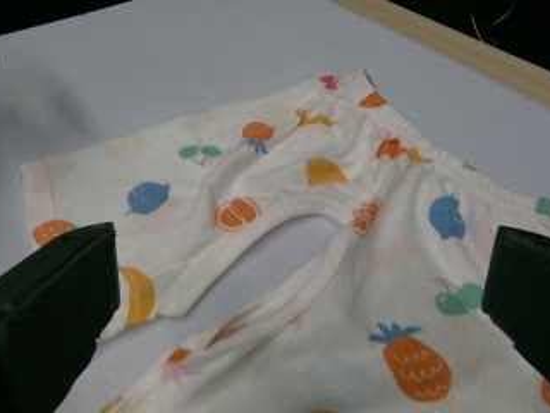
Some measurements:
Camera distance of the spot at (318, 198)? It's roughly 9.3 in from the lens.
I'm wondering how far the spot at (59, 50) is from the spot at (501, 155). Roughly 16.4 in.
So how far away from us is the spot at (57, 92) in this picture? The spot at (57, 92) sits about 12.9 in away.
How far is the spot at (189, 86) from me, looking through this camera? The camera is 13.1 in from the spot at (189, 86).
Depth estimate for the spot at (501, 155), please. 10.8 in from the camera.
